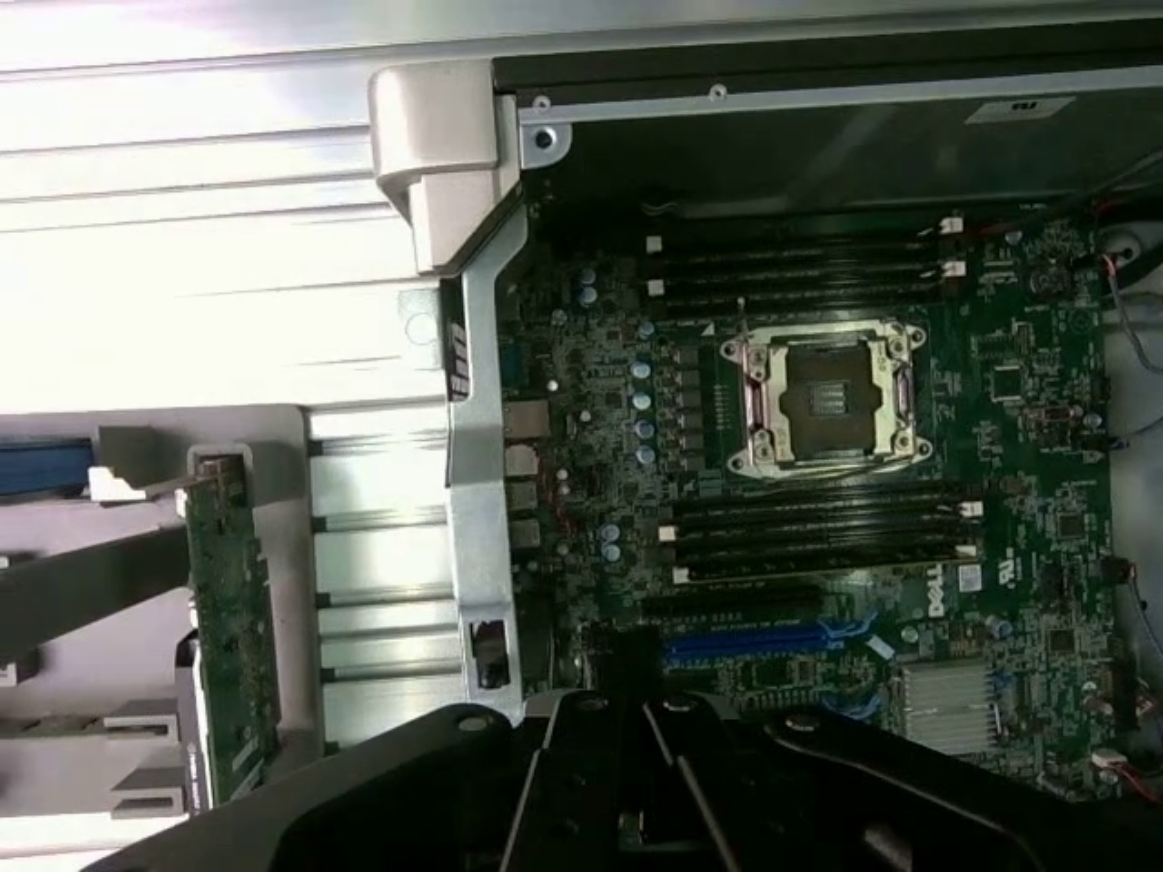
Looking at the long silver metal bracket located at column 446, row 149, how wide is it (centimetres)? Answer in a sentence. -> The estimated width of the long silver metal bracket located at column 446, row 149 is 4.1 centimetres.
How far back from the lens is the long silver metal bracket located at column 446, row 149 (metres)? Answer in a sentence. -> From where the picture was taken, the long silver metal bracket located at column 446, row 149 is about 0.199 metres away.
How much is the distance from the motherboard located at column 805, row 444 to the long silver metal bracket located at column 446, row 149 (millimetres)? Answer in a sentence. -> The motherboard located at column 805, row 444 and the long silver metal bracket located at column 446, row 149 are 227 millimetres apart.
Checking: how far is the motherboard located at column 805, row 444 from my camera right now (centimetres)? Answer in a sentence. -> From the viewpoint of this photo, the motherboard located at column 805, row 444 is 35.0 centimetres away.
